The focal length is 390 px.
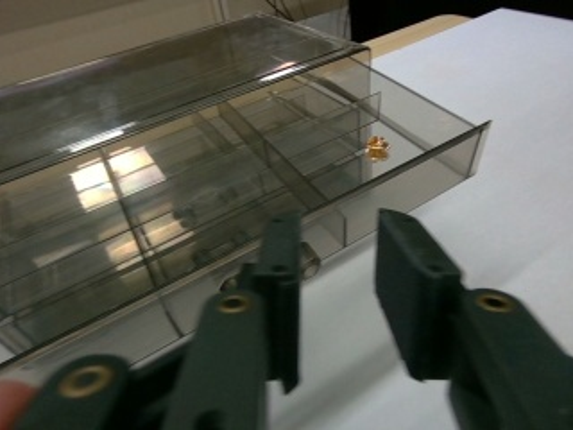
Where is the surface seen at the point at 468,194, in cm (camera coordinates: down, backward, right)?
(-1.5, -26.9, 13.0)

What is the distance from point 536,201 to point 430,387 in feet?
0.516

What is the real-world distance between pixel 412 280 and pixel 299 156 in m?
0.166

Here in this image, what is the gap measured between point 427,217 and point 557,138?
14.7cm

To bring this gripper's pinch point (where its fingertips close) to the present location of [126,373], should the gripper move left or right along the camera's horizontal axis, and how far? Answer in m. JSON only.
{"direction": "left", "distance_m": 0.041}

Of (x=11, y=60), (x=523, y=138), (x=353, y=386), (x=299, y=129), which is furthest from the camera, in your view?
(x=11, y=60)

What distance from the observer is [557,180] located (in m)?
0.267

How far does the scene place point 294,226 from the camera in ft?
0.319

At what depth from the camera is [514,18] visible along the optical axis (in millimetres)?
516

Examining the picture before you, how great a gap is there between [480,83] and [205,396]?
0.429 meters

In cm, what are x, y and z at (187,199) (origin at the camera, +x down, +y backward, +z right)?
(-0.8, -21.2, -5.3)

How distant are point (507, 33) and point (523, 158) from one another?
287 millimetres

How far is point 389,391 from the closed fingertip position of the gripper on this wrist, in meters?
0.106

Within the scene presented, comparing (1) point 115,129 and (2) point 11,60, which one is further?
(2) point 11,60

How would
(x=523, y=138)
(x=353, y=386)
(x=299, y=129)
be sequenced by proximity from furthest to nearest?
(x=523, y=138), (x=299, y=129), (x=353, y=386)

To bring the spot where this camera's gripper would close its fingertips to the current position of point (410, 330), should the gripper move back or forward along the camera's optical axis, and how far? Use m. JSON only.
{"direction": "back", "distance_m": 0.033}

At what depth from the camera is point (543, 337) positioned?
59mm

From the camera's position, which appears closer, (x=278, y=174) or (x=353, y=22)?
(x=278, y=174)

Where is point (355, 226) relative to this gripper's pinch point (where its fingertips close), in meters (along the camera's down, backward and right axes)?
(-0.002, -0.043, 0.011)

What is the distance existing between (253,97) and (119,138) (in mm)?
70

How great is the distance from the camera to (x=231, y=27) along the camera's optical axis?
0.282 meters

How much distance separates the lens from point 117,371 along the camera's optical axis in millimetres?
62

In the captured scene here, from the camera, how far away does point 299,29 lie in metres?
0.256

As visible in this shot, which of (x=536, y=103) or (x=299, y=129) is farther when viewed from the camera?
(x=536, y=103)

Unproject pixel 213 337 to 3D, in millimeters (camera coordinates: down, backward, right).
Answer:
(20, -64, -12)

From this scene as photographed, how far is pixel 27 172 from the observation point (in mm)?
168

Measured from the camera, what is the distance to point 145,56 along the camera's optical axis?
0.261m
